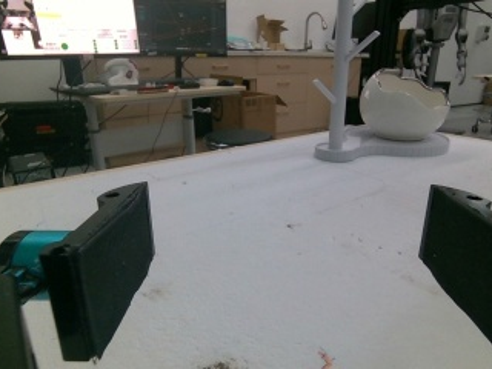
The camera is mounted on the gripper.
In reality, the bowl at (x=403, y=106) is 0.13 m wide.
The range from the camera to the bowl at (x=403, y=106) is 0.50 m.
